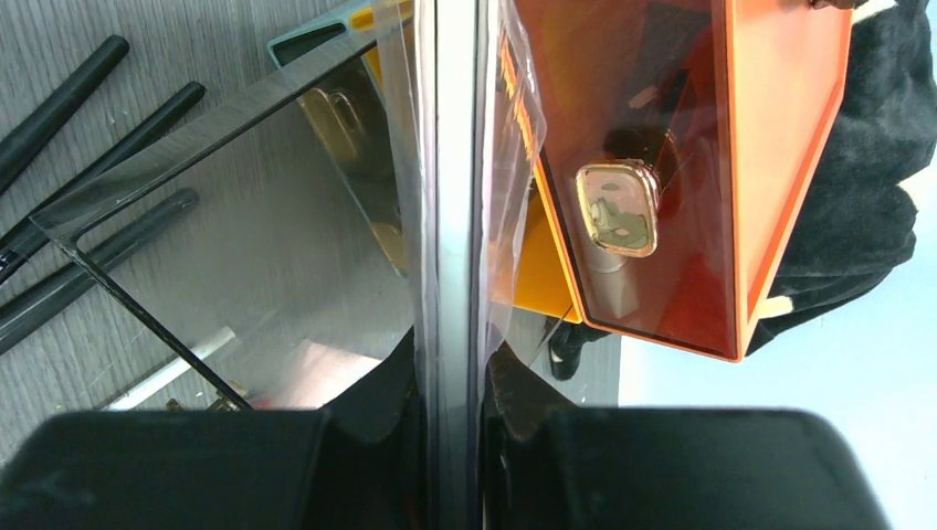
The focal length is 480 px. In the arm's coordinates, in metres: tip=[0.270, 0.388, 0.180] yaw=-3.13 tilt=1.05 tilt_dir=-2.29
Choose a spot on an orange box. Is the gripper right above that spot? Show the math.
Orange box: at (720, 72)
Spot straight below the gripper: (226, 272)
Error right in the image ≈ 0.040 m
Error up in the image ≈ 0.075 m
Image right, in the arm's axes = (cos(yaw), sin(yaw)) = (cos(-3.13), sin(-3.13)) = (-1.000, -0.012)
Image up, in the arm's axes = (-sin(yaw), cos(yaw)) = (0.012, -1.000)
Move = error right × image right + error up × image up = 0.040 × (-1.000, -0.012) + 0.075 × (0.012, -1.000) = (-0.039, -0.075) m
Goal = tip + move = (0.270, 0.388) + (-0.039, -0.075) = (0.231, 0.313) m
Length of the move = √((-0.039)² + (-0.075)²) = 0.085 m
Lined up (within 0.02 m)? 0.085 ≥ 0.02, so no
